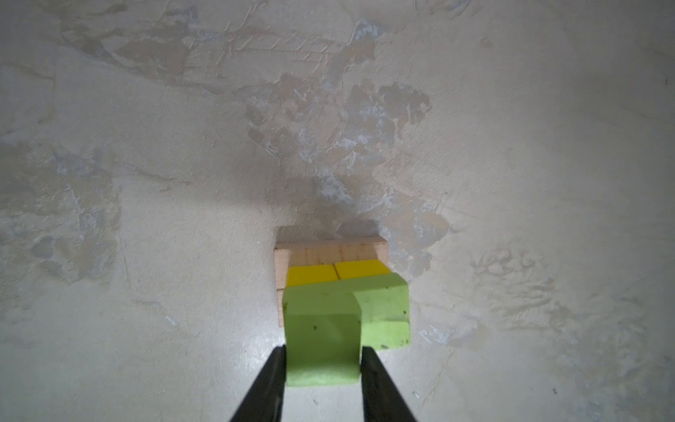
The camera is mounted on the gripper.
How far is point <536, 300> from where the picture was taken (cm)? 18.9 centimetres
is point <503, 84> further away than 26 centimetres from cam no
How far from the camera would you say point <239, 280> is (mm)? 164 millimetres
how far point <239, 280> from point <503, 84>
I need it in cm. 23.0 centimetres
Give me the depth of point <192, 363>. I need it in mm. 166 millimetres
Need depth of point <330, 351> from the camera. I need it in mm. 93 millimetres
